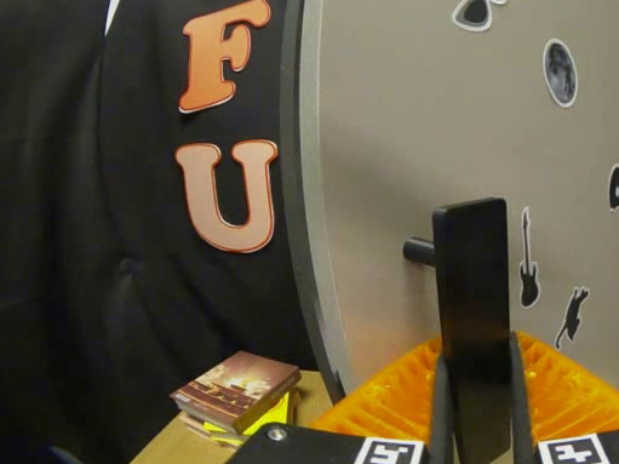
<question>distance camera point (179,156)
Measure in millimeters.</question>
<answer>Roughly 968 millimeters from the viewpoint.</answer>
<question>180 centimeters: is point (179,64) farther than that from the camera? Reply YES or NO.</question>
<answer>NO</answer>
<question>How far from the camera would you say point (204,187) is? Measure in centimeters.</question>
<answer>Somewhere near 95.2 centimeters.</answer>
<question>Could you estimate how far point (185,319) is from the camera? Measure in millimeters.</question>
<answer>Estimated at 1067 millimeters.</answer>
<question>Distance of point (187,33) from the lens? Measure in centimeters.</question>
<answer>Somewhere near 92.5 centimeters.</answer>
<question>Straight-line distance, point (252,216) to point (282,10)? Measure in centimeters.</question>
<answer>About 55.2 centimeters, straight-line.</answer>
